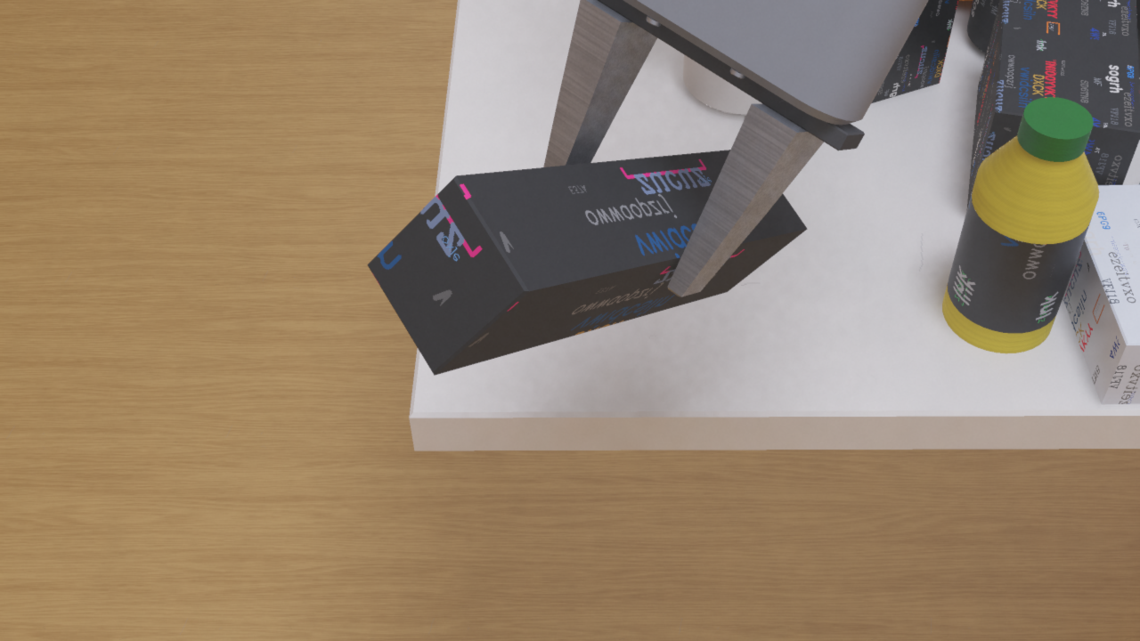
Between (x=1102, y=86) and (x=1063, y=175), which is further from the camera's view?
(x=1102, y=86)

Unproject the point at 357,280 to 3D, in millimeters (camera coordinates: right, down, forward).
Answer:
(-316, -59, 1993)

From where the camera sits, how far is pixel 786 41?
1.295 ft

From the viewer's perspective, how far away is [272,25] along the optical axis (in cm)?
244.9

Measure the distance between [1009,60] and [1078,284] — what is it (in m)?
0.127

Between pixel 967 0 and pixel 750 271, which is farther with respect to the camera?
pixel 967 0

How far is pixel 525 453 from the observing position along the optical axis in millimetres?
1768

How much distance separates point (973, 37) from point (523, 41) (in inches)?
11.15

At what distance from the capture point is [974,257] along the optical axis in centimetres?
64.3

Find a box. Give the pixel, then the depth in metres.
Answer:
(557, 253), 0.386 metres

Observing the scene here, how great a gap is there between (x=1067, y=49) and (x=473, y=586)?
1096 mm

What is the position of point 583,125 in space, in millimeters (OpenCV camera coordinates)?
(5, -65, 448)

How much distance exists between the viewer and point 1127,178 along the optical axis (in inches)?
29.91

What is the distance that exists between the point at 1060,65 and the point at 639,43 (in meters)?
0.357

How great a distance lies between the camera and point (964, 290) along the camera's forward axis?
66.0cm

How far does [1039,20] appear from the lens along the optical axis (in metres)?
0.736

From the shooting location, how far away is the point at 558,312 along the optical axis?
40.7 cm
